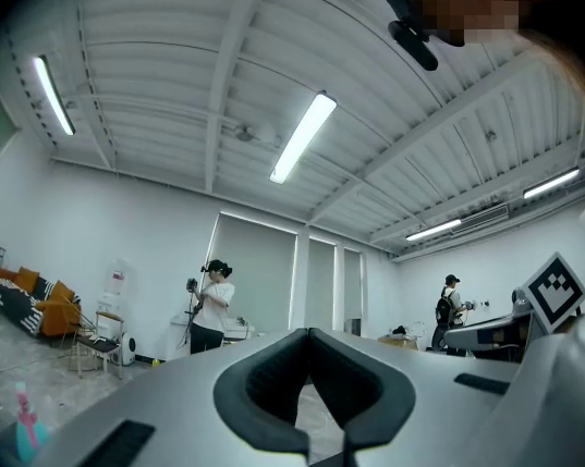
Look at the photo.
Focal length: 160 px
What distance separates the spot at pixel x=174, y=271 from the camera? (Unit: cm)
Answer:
The distance between the lens and the spot at pixel x=174, y=271 is 261.2cm.
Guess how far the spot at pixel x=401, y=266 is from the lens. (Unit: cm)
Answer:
The camera is separated from the spot at pixel x=401, y=266 by 489.5cm.
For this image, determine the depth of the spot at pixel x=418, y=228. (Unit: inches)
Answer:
Along the camera's viewing axis, the spot at pixel x=418, y=228 is 143.4in out.
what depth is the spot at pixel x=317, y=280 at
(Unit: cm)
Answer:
The spot at pixel x=317, y=280 appears at a camera distance of 379.6cm.
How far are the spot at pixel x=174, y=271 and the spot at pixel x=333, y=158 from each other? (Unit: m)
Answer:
A string stretched from the spot at pixel x=174, y=271 to the spot at pixel x=333, y=158 would measure 3.299m.
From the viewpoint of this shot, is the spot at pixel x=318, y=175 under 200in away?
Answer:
yes
